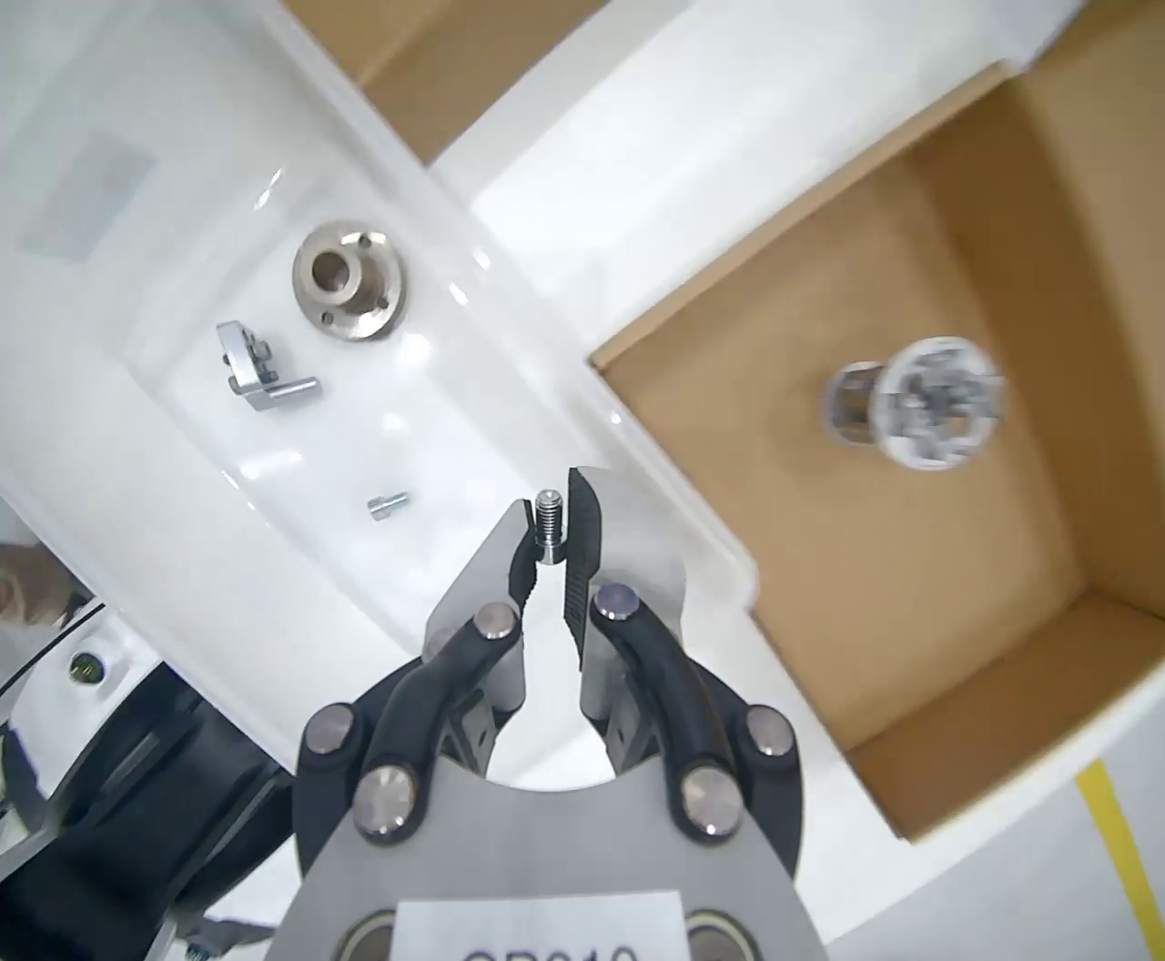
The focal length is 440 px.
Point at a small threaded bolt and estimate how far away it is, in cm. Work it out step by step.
Pixel: (548, 505)
Edge pixels: (547, 489), (551, 564)
Apparent span = √((551 − 547)² + (564 − 489)²) = 75 px
Real span ≈ 2.0 cm
Depth = focal length × real span ÷ apparent span = 440 × 2.0 ÷ 75 = 11.7 cm
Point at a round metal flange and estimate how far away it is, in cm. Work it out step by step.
Pixel: (346, 271)
Edge pixels: (348, 220), (348, 339)
Apparent span = 339 − 220 = 119 px
Real span ≈ 6.0 cm
Depth = focal length × real span ÷ apparent span = 440 × 6.0 ÷ 119 = 22.2 cm
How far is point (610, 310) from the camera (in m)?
0.23
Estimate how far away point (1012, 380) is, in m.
0.24
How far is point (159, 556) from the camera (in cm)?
25.0
